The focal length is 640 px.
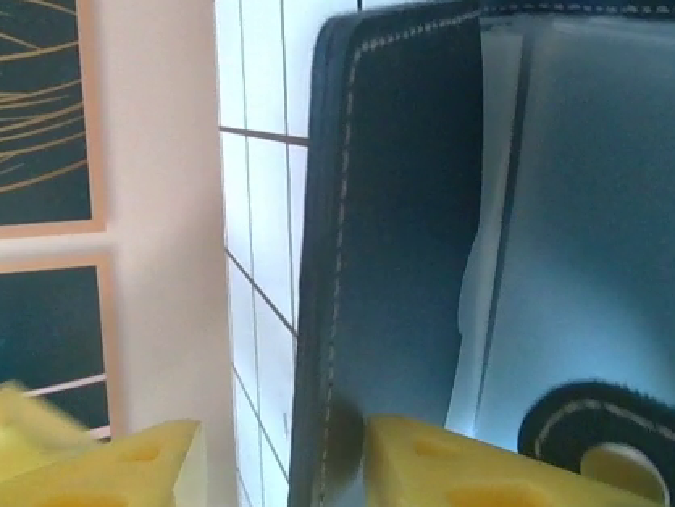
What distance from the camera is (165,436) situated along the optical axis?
0.082 metres

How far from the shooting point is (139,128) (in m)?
0.540

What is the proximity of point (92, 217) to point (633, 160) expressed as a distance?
1.691ft

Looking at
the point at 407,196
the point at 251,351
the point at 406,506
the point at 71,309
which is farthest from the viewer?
the point at 71,309

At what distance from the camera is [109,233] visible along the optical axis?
0.552 metres

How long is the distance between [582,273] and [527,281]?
15 mm

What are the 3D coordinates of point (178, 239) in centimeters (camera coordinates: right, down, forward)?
(-14.4, -1.3, 56.9)

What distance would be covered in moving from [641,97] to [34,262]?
54.1cm

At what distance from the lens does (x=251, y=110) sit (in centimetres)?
38.7

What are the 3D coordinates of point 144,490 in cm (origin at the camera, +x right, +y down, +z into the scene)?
(-2.1, 2.6, 6.9)

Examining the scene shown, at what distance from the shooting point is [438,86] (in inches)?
3.99

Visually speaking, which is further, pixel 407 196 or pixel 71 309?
pixel 71 309

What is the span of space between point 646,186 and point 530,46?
1.37 inches

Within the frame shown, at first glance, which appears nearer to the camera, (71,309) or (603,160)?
(603,160)

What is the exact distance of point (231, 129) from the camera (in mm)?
451

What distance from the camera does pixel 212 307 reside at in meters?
0.588

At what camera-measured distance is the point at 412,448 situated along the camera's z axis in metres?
0.081

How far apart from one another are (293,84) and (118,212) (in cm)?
31.1

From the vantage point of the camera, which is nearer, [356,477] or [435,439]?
[435,439]

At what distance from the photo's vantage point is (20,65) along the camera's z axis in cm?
50.3

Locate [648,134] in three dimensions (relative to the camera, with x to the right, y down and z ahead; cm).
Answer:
(4.6, -1.8, 9.8)

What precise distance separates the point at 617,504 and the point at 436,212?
0.186ft

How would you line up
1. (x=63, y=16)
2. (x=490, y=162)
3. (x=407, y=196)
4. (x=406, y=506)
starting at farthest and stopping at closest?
1. (x=63, y=16)
2. (x=490, y=162)
3. (x=407, y=196)
4. (x=406, y=506)
